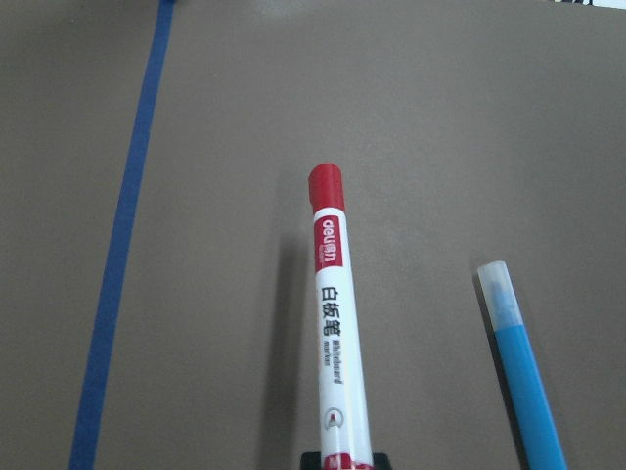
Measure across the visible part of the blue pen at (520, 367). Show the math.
Actual span ≈ 1.5 cm
Edge pixels: (504, 372), (535, 364)
Span in the image = √((535 − 504)² + (372 − 364)²) = 32 px
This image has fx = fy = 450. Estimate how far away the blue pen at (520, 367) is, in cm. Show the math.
Distance from the camera = focal length × actual span ÷ span in the image = 450 × 1.5 ÷ 32 = 21.1 cm
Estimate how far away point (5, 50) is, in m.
0.282
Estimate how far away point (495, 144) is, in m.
0.297
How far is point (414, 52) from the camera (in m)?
0.328
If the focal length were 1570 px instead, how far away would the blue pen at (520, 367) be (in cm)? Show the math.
Distance from the camera = focal length × actual span ÷ span in the image = 1570 × 1.5 ÷ 32 = 73.6 cm
